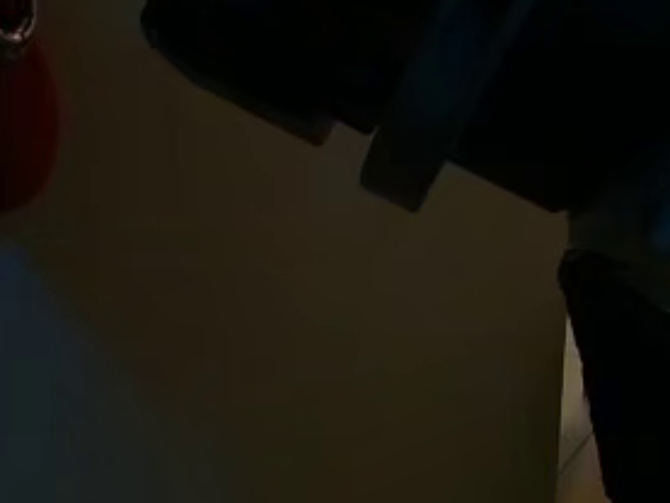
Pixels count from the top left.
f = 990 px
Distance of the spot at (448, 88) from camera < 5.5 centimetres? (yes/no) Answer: no
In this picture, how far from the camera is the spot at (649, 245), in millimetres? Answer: 125 millimetres from the camera.
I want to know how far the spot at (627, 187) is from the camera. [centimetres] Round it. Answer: Around 13 centimetres.
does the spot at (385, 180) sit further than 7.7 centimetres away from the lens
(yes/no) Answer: yes
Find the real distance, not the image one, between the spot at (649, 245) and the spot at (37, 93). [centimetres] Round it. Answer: It comes to 11 centimetres.
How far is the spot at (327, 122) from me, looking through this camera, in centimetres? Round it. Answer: It's 13 centimetres away.
